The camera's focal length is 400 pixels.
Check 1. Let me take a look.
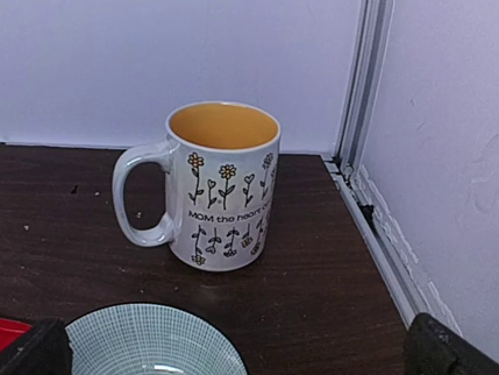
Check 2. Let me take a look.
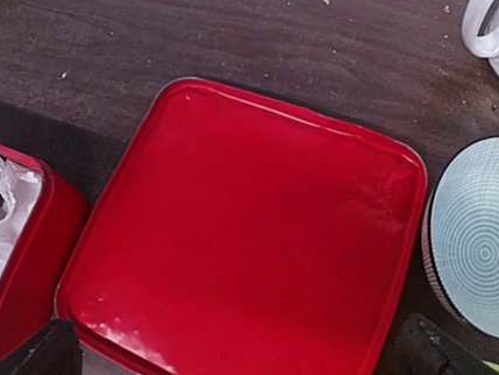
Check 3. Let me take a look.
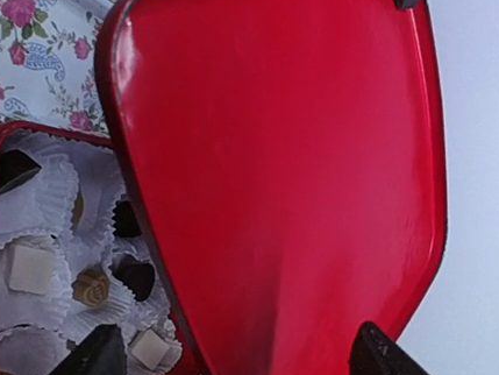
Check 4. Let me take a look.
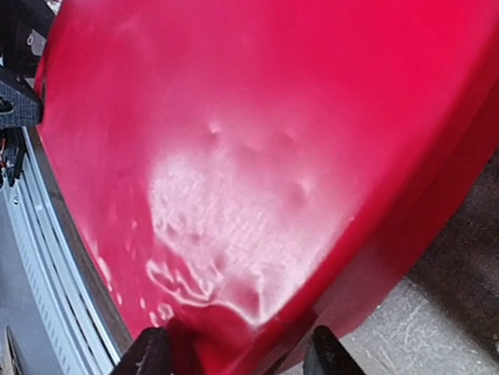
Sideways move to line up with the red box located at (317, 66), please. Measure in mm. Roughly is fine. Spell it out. Fourteen millimetres to the right.
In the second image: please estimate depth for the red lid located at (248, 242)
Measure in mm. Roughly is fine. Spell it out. Two hundred twenty-seven millimetres.
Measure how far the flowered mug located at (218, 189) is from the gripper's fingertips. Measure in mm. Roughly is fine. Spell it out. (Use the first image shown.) One hundred eighty-eight millimetres.
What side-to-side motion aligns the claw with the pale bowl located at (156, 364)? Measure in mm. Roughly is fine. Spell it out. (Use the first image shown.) Forty-five millimetres to the left.
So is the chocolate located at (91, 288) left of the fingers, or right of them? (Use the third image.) Left.
